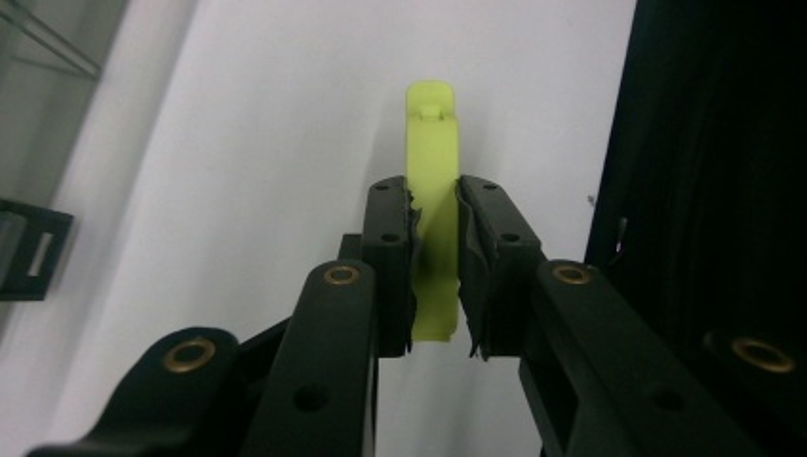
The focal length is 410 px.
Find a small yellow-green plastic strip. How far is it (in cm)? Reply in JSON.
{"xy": [433, 191], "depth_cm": 9.5}
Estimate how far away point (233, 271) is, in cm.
13.0
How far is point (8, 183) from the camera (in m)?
0.116
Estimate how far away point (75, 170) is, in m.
0.132
